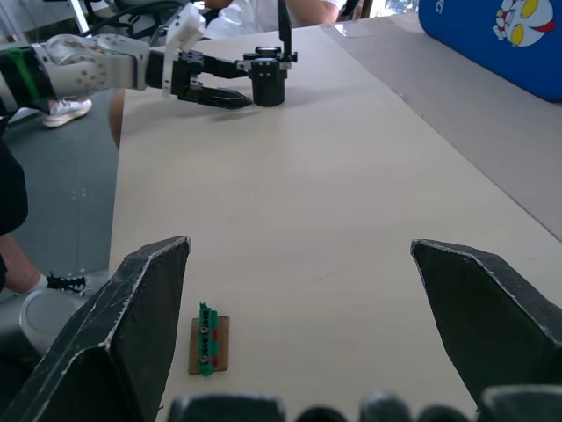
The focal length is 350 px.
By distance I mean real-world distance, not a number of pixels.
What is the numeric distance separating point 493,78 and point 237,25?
0.982 meters

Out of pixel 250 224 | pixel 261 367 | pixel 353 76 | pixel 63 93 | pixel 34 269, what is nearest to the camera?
pixel 261 367

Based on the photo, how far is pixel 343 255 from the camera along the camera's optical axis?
0.966 feet

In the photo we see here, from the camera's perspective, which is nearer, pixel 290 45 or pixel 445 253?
pixel 445 253

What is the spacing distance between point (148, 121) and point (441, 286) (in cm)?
45.1

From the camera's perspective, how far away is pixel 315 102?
1.582 ft

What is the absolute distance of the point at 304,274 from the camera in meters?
0.283

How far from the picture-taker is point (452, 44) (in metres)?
0.599

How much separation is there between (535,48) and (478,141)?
0.602ft

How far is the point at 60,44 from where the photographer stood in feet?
1.281

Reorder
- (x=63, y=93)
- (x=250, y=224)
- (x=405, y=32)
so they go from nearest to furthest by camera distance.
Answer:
(x=250, y=224) < (x=63, y=93) < (x=405, y=32)

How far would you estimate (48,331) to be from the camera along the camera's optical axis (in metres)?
0.380

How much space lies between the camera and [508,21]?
489mm

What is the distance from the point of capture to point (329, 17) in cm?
116.3

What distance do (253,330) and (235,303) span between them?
2.6 cm

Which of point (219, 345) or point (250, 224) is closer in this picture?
point (219, 345)

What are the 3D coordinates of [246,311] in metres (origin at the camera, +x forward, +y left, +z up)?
(0.262, 0.026, -0.078)

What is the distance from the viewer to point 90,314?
0.062 m

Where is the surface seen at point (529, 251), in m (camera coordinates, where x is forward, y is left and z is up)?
(0.289, -0.211, -0.035)

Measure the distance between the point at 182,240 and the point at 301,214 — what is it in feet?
0.777

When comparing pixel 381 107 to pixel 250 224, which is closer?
pixel 250 224

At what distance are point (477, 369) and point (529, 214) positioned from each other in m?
0.311

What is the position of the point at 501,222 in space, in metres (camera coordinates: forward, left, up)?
(0.312, -0.202, -0.012)
